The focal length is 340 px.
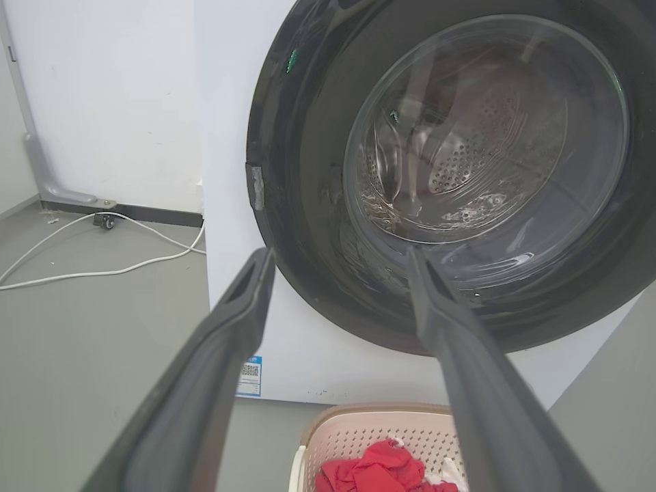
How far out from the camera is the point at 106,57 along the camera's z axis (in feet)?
2.731

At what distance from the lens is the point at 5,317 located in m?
0.742

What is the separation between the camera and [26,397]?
60.1 cm

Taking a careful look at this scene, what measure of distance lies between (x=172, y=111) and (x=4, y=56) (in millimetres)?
410

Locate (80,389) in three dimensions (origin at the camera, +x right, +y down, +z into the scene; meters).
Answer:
(-0.450, 0.261, 0.628)

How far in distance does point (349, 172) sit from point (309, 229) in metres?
0.079

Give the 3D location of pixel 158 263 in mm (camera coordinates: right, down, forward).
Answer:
(-469, 48, 958)

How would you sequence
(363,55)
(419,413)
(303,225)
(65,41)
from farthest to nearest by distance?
(65,41)
(419,413)
(303,225)
(363,55)

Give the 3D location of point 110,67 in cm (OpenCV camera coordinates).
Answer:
(-55.3, -45.3, 85.0)

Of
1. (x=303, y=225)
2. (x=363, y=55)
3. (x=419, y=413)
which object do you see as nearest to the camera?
(x=363, y=55)

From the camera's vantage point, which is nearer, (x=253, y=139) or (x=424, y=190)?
(x=253, y=139)

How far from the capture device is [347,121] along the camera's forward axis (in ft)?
1.092

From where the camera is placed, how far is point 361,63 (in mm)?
298

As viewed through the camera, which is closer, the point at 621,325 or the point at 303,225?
the point at 303,225

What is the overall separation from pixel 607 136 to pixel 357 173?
269 mm

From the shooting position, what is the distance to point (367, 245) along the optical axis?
1.363 feet

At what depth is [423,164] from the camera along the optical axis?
0.414 m

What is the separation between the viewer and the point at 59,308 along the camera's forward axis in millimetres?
783

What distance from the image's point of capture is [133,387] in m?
0.640

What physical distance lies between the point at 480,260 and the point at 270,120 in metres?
0.322

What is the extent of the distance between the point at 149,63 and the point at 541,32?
89.0 centimetres

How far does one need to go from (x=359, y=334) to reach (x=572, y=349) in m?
0.353

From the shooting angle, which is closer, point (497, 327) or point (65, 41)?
point (497, 327)
